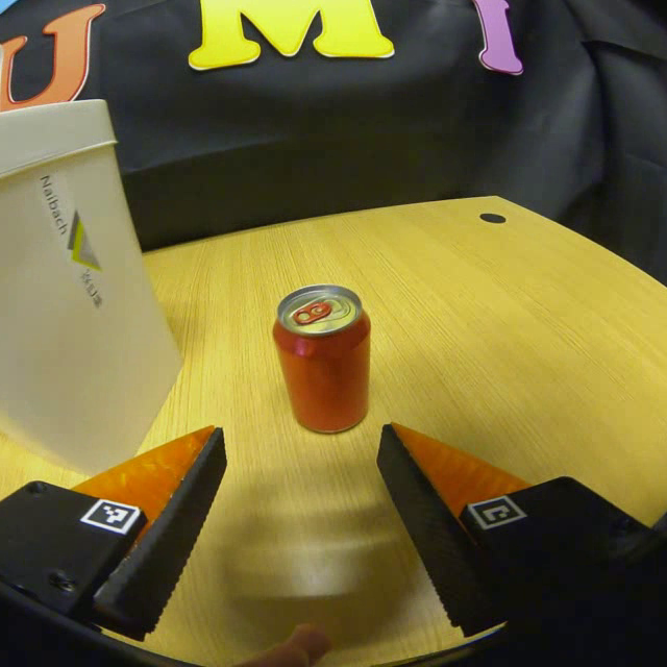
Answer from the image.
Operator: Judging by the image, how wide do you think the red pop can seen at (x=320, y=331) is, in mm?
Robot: 54 mm
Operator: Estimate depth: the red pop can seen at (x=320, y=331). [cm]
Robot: 18.3 cm
